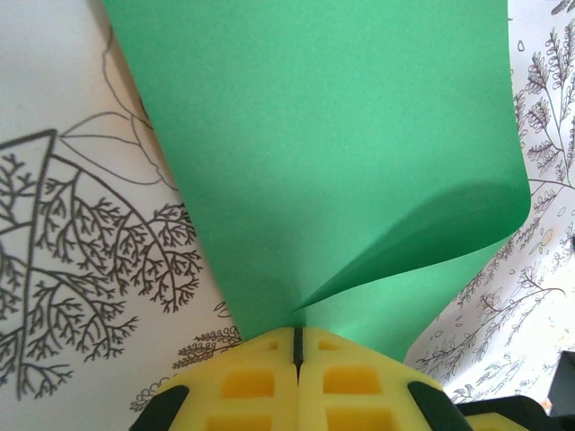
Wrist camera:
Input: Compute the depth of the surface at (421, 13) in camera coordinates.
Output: 0.079 m, roughly.
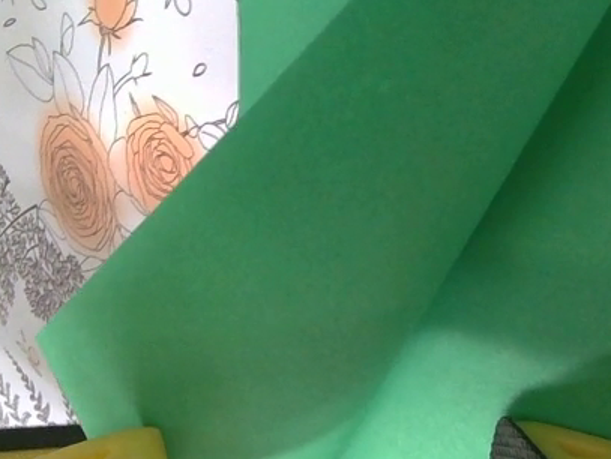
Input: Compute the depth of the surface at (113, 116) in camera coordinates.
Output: 0.143 m, roughly.
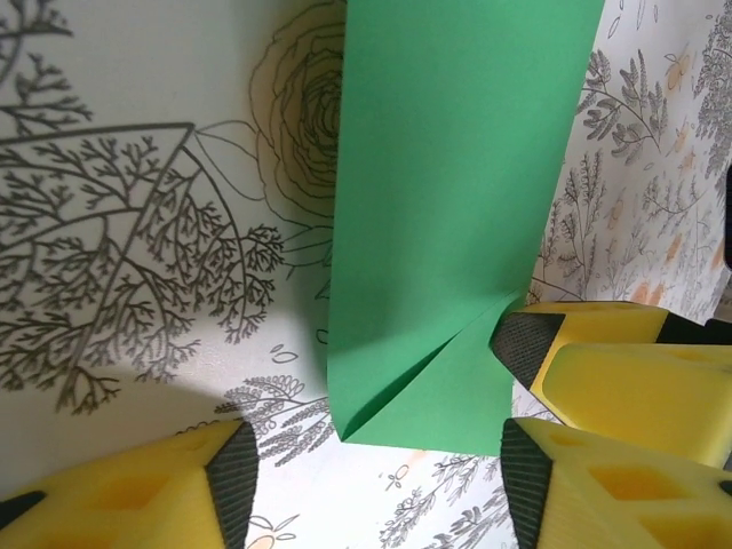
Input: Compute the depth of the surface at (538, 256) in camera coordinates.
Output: 0.160 m, roughly.
